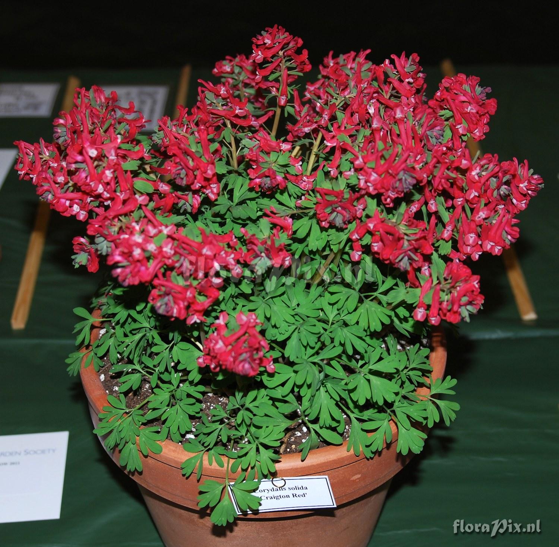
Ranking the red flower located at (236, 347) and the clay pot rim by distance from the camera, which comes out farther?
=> It would be the clay pot rim.
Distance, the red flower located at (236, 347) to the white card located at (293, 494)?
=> Just about 160 millimetres.
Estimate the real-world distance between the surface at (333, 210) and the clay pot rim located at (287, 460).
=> ~181 millimetres
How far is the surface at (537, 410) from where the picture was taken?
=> It's roughly 968 millimetres from the lens.
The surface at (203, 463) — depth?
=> About 716 millimetres from the camera.
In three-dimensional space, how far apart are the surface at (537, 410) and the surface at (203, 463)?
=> About 383 millimetres, straight-line.
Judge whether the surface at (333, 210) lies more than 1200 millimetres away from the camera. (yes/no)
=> No.
